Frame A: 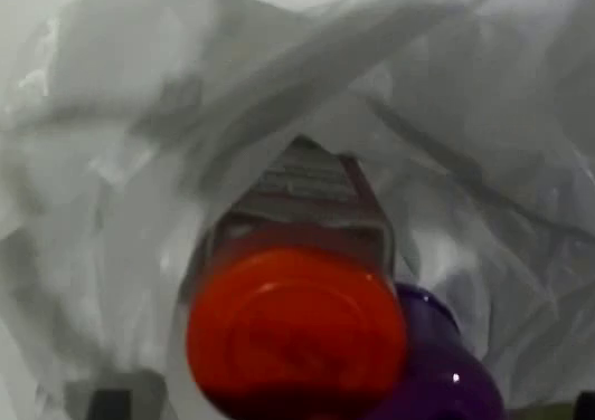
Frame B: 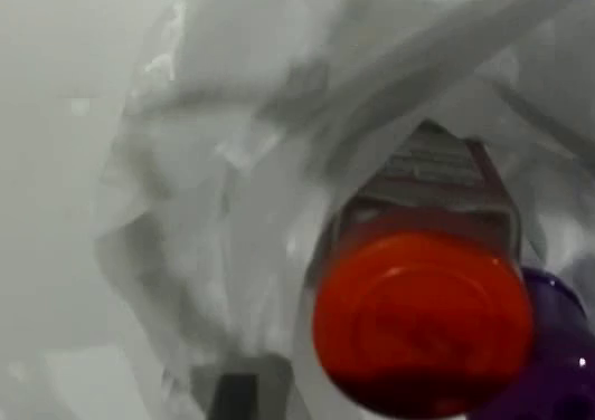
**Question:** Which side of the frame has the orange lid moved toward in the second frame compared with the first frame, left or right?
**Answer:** right

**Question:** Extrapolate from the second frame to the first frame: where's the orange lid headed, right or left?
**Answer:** left

